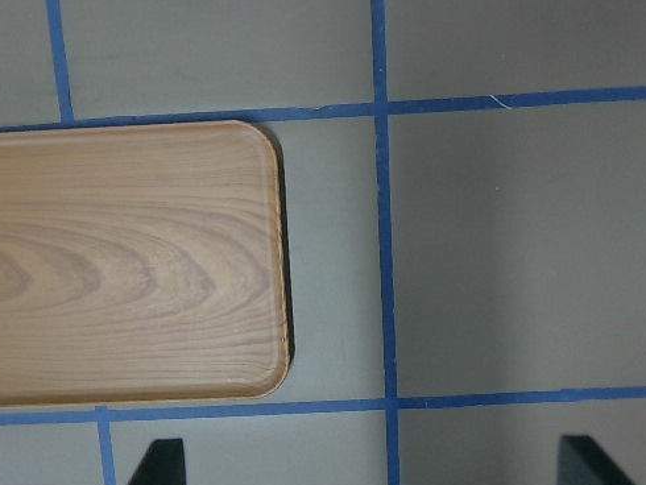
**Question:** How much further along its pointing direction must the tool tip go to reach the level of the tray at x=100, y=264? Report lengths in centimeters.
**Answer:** 33.2 centimeters in the pointing direction.

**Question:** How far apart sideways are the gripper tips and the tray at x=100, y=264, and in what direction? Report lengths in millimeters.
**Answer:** Looks like 191 millimeters left.

